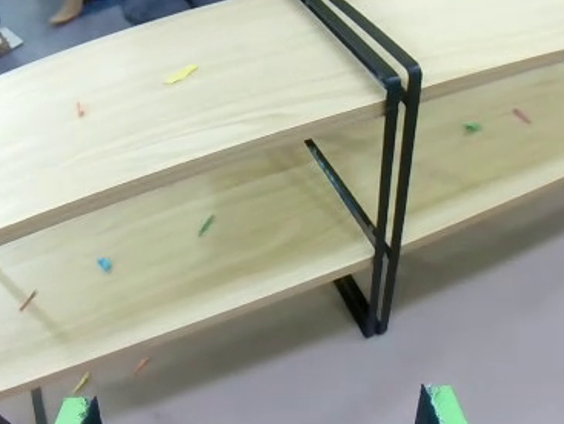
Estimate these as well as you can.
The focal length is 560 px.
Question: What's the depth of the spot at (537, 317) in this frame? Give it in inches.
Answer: 24.7 inches

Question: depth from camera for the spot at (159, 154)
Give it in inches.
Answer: 14.1 inches

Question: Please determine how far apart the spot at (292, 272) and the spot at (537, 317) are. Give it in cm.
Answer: 33.3 centimetres

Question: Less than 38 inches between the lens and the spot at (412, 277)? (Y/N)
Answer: Y

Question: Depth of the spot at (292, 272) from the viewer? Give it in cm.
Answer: 50.6 centimetres

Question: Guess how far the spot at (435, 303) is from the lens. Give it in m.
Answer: 0.649 metres

